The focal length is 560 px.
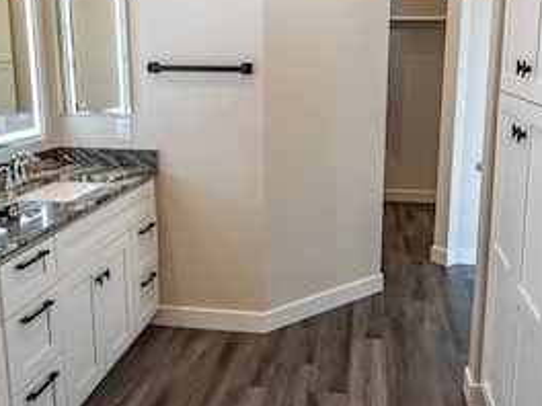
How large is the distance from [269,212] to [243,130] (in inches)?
18.0

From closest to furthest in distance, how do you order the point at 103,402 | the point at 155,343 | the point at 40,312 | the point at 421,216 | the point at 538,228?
the point at 538,228, the point at 40,312, the point at 103,402, the point at 155,343, the point at 421,216

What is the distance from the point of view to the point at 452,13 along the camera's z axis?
11.5 ft

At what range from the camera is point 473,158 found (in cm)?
377

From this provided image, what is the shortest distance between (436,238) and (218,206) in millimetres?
1880

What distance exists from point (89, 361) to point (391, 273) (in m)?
2.15

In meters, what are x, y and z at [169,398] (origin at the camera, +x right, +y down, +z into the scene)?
(-0.44, 0.85, 2.60)

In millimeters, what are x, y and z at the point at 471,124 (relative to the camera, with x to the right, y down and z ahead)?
(1383, -552, 3714)

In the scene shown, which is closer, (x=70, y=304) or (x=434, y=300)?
(x=70, y=304)

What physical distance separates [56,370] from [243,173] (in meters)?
1.22

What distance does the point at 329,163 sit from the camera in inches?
123

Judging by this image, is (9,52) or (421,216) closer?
(9,52)

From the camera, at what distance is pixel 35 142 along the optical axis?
2913 millimetres

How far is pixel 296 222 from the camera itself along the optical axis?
3.08 meters

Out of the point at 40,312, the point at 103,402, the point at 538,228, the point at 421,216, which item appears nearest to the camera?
the point at 538,228

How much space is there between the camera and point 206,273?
310 cm

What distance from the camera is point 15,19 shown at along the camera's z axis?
2.70m

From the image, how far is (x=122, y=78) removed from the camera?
2.88 m

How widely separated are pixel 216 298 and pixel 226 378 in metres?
0.50

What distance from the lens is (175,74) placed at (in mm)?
2831

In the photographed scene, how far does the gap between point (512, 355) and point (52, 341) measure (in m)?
1.67

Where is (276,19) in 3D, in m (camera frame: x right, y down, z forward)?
(0.03, -0.92, 2.70)

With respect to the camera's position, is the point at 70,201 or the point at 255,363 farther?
the point at 255,363
